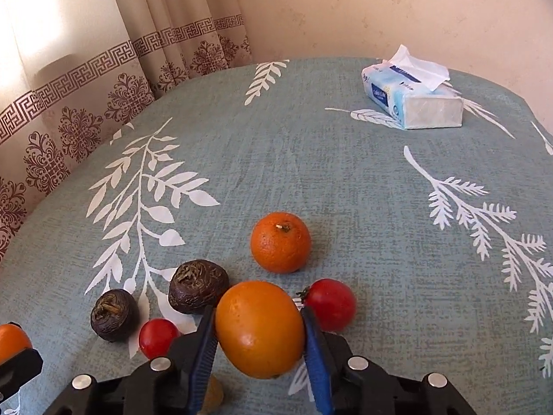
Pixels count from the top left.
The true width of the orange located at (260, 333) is 0.035 m.
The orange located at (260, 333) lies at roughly 0.099 m from the camera.
